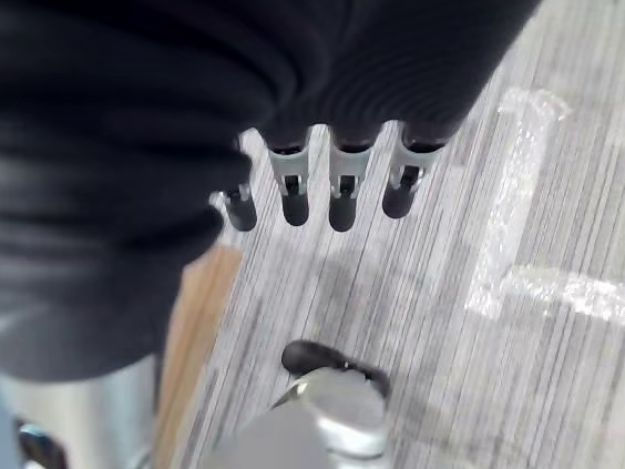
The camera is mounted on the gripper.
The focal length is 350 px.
Of the two, point (267, 12) and point (586, 318), the one nearest the camera is point (267, 12).
Looking through the camera, point (362, 281) is about 60.4 cm away.
From the look of it, point (424, 405) is 55.3 cm from the camera.
Between point (237, 136) and point (355, 322), the one lying at greater depth is point (355, 322).
In this image, the depth of point (470, 381) is roughly 54.5 cm.
